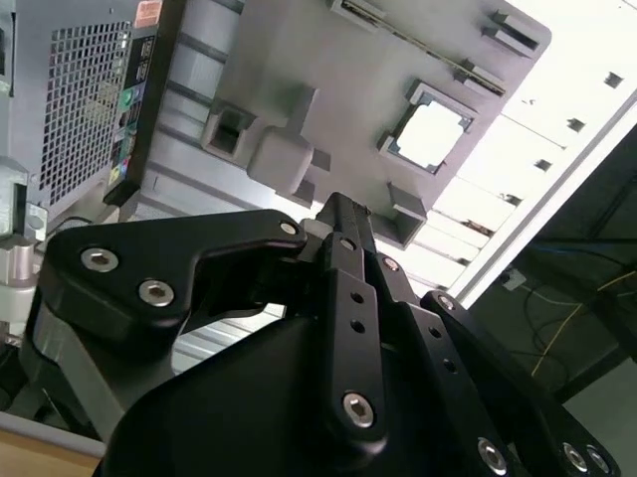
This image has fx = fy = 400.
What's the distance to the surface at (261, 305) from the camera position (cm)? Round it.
The surface at (261, 305) sits about 11 cm away.
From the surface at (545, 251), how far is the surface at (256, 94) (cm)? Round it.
~129 cm
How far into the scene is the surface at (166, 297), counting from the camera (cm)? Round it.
Around 7 cm.
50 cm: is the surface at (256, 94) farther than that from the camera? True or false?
false
